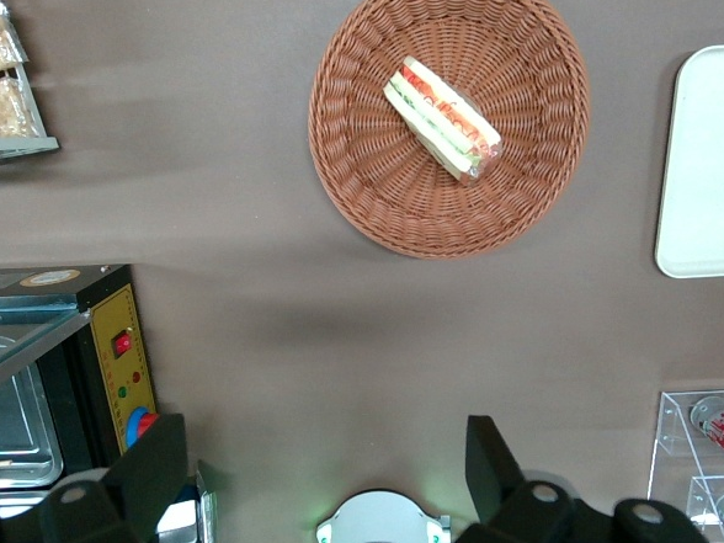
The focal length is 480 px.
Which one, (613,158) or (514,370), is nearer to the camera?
(613,158)

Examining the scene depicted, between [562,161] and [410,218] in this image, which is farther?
[410,218]

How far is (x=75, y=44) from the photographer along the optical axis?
539mm

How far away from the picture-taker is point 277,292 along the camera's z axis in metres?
0.622

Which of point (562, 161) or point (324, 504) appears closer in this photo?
point (562, 161)

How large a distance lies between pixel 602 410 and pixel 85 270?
2.313 feet

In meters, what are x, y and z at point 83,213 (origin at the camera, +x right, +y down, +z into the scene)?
(-0.349, -0.072, 0.597)

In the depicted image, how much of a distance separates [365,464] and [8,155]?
1.983 feet

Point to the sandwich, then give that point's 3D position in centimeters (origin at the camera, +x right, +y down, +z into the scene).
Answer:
(443,117), at (7.9, -14.9, 46.0)

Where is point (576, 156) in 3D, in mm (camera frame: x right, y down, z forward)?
(229, -122, 505)

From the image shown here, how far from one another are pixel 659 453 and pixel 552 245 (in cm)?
35.8

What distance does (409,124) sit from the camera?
0.500 m

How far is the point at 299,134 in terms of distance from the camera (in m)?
0.563

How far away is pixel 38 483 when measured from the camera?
22.80 inches

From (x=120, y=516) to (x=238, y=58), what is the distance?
0.533m

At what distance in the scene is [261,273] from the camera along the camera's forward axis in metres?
0.615

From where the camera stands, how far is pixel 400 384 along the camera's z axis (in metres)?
0.657

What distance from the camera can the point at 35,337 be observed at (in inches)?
17.29
